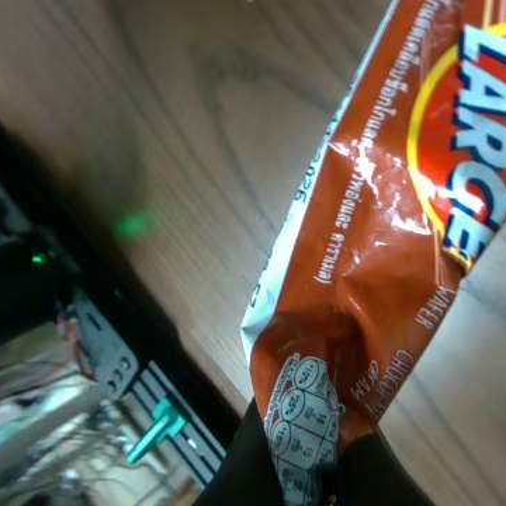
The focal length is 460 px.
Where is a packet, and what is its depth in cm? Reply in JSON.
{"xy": [484, 70], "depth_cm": 6.5}
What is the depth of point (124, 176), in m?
0.28
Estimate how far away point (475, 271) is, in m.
0.17
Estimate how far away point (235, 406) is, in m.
0.30
